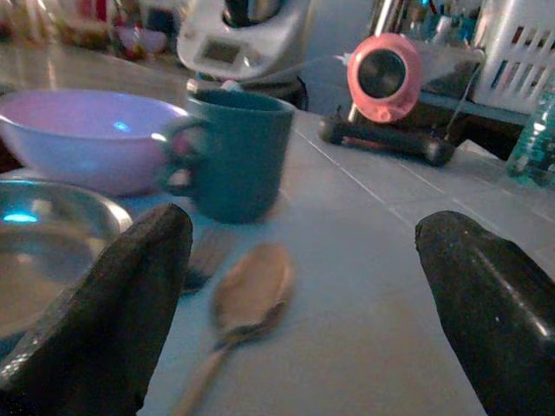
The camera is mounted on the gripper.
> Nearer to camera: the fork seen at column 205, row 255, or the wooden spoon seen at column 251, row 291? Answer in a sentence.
Looking at the fork seen at column 205, row 255 and the wooden spoon seen at column 251, row 291, the camera sits closer to the wooden spoon.
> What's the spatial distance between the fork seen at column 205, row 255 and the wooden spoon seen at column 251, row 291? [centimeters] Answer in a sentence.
Measured in 3D, the distance from the fork seen at column 205, row 255 to the wooden spoon seen at column 251, row 291 is 5.5 cm.
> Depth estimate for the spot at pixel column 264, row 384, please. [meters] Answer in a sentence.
The spot at pixel column 264, row 384 has a depth from the camera of 0.161 m.
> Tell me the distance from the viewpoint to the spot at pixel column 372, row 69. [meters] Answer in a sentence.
The distance from the camera to the spot at pixel column 372, row 69 is 0.634 m.
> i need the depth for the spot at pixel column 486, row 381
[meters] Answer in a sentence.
The estimated depth of the spot at pixel column 486, row 381 from the camera is 0.071 m.
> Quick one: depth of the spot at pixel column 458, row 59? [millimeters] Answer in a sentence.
The distance from the camera to the spot at pixel column 458, row 59 is 638 mm.
